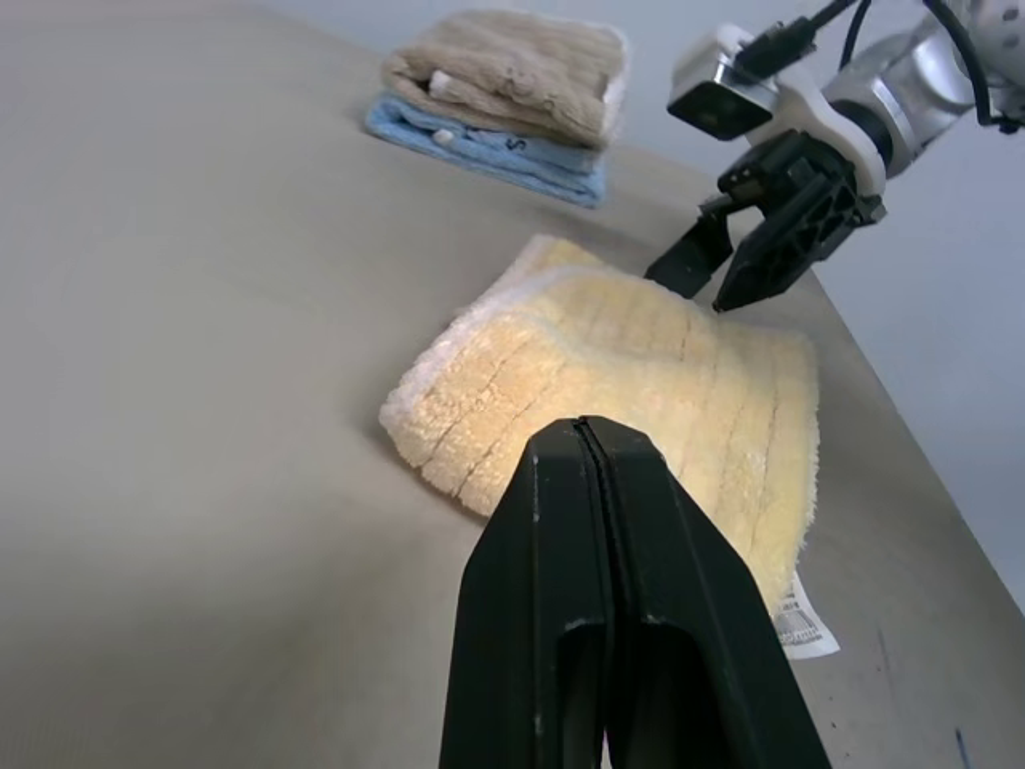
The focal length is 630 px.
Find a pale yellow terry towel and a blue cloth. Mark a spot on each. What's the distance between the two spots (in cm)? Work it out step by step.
Pale yellow terry towel: at (707, 399), depth ≈ 20.9 cm
Blue cloth: at (553, 169), depth ≈ 40.2 cm
Offset across the image ≈ 14.9 cm
Depth offset = 40.2 - 20.9 = 19.3 cm
Distance = √(offset across the image² + depth offset²) = √(14.9² + 19.3²) = 24.4 cm
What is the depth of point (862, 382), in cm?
32.6
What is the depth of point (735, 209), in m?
0.322
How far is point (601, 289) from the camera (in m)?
0.252
